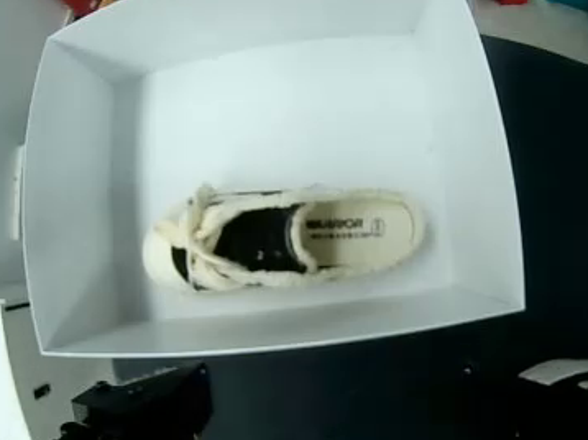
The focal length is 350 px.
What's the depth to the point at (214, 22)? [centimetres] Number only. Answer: 30.6
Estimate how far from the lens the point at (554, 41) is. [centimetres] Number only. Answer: 104.2
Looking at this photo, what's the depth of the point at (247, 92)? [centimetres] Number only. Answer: 36.1
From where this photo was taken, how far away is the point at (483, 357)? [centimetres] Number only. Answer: 31.4
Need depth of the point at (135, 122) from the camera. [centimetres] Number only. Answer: 37.5
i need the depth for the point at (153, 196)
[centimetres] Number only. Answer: 36.4
